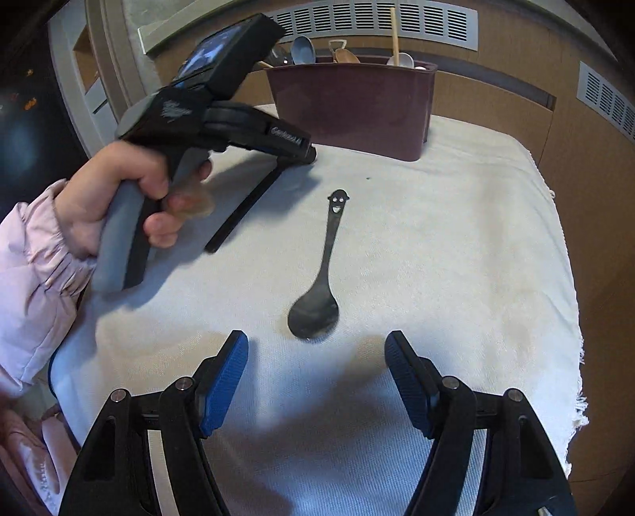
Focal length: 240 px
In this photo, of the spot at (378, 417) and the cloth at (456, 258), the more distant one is the cloth at (456, 258).
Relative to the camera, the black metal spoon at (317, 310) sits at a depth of 0.137 metres.
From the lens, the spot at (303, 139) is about 0.148 metres away.
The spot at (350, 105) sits 0.202 metres from the camera.
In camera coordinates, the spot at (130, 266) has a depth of 0.127 metres.
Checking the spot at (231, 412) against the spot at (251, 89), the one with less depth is the spot at (231, 412).
